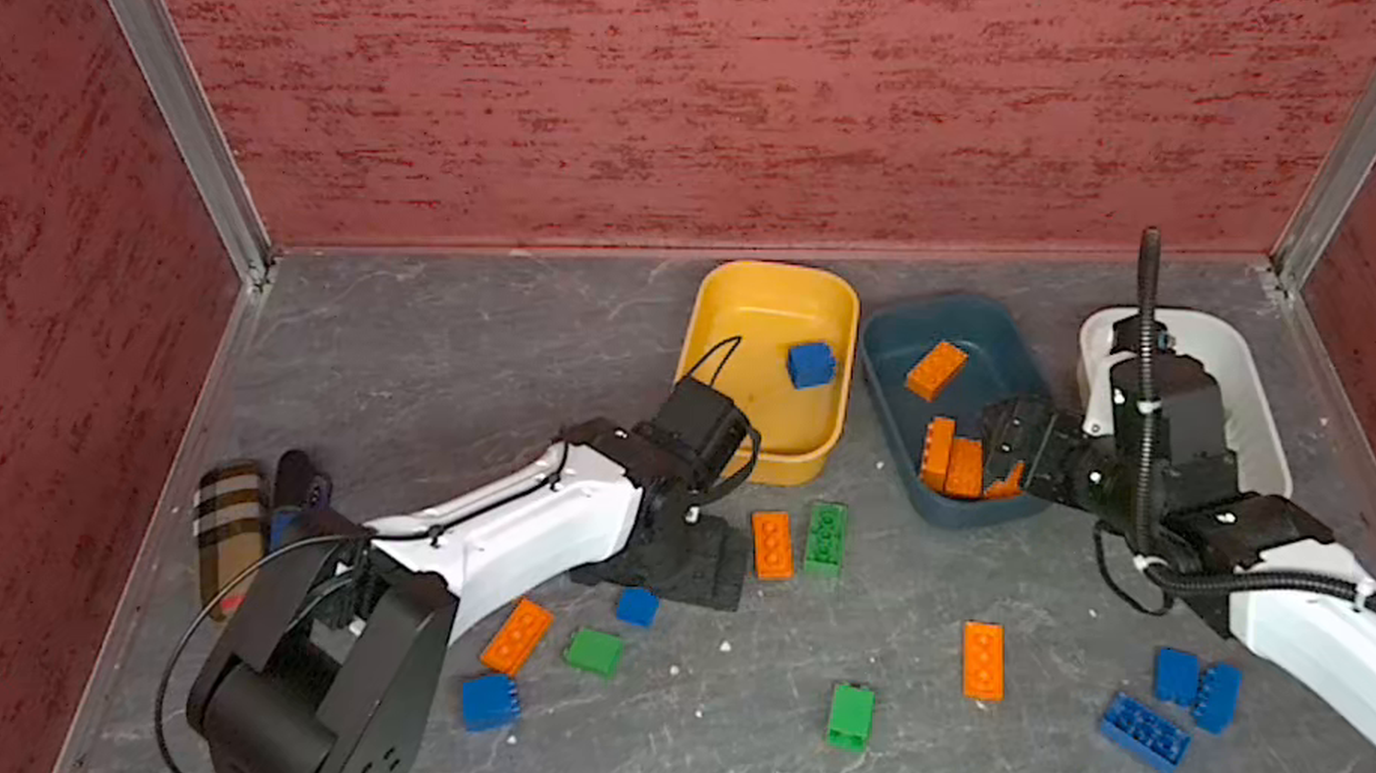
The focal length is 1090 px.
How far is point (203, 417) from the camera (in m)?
1.15
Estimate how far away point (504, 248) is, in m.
1.26
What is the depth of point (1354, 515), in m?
1.06
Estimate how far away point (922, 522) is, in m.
1.02
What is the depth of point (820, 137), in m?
1.14
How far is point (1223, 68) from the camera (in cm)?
108.0
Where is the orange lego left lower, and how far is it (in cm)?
(519, 636), 93.9 cm
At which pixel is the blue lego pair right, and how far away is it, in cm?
(1211, 692), 89.7 cm
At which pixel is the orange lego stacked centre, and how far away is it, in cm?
(940, 430), 104.8 cm
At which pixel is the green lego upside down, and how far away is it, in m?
(829, 522), 1.003 m
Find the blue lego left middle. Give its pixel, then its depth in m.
(489, 701), 0.889 m
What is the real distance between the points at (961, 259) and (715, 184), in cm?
29.5
